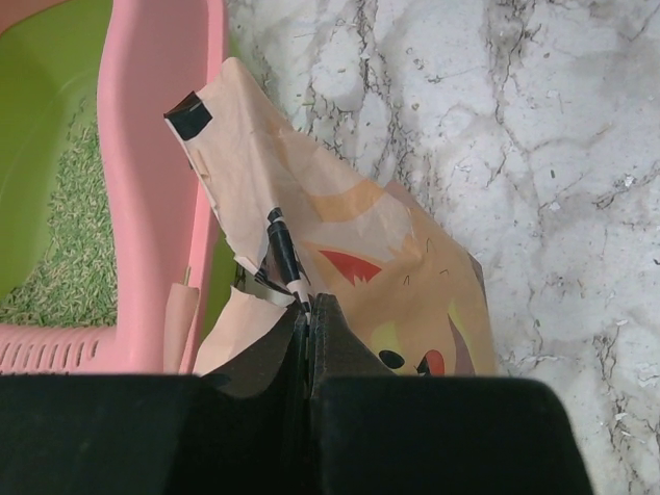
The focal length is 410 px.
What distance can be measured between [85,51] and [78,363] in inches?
12.36

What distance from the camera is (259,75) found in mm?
375

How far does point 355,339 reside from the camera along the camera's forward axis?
98 mm

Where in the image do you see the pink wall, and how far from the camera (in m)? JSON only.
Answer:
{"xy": [153, 155], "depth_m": 0.239}

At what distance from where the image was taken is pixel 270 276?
0.151 metres

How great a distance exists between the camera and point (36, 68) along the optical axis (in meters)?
0.410

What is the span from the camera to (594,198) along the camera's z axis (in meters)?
0.264

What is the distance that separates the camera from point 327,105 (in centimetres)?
34.5

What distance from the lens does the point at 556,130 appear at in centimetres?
28.0

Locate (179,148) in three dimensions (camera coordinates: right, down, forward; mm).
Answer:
(-94, -62, 256)

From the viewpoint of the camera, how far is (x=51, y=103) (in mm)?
429

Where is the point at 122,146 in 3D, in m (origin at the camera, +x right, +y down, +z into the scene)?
(-0.114, -0.056, 0.224)

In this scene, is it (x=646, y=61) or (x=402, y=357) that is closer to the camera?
(x=402, y=357)

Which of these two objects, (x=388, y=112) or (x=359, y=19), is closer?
(x=388, y=112)

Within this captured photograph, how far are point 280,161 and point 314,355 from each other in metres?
0.100

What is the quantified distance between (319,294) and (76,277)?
32.9 centimetres

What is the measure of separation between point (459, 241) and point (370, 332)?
5.89 inches

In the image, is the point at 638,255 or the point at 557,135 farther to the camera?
the point at 557,135
